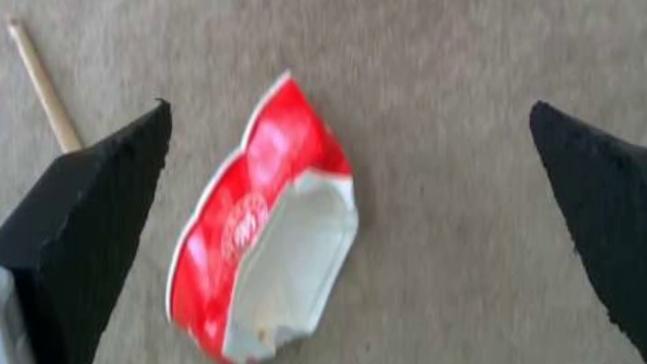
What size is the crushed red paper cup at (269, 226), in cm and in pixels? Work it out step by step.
Physical size ≈ 11.2 cm
Edge pixels: (204, 192), (342, 264)
Apparent size = sqrt((342 - 204)^2 + (264 - 192)^2) = 156 px
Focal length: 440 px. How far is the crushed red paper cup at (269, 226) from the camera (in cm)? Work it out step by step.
Depth = focal length * physical size / apparent size = 440 * 11.2 / 156 = 31.6 cm
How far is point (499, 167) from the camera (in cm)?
29.2
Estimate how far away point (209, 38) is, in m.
0.411
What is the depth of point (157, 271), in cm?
36.0
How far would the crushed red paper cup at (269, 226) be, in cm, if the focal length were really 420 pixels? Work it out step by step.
Depth = focal length * physical size / apparent size = 420 * 11.2 / 156 = 30.2 cm
